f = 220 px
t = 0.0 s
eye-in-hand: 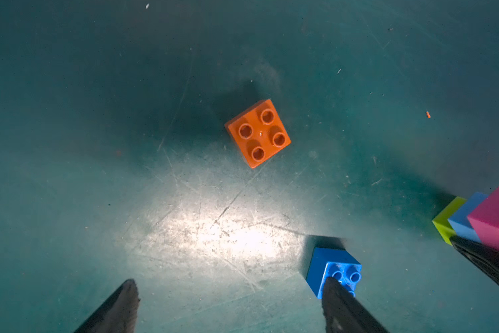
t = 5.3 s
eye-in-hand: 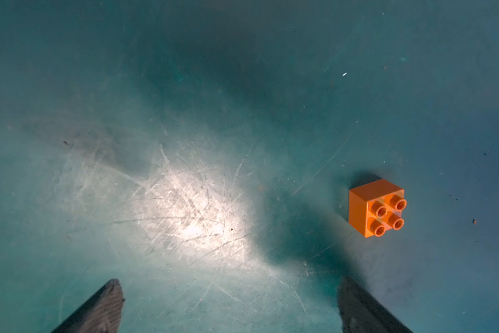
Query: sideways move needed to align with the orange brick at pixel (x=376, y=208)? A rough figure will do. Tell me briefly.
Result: Just about 10 centimeters to the right.
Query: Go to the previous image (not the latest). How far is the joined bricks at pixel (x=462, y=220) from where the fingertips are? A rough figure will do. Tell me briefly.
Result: My estimate: 20 centimeters.
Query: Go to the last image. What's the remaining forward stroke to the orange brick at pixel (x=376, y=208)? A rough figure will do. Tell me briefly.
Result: About 6 centimeters, forward only.
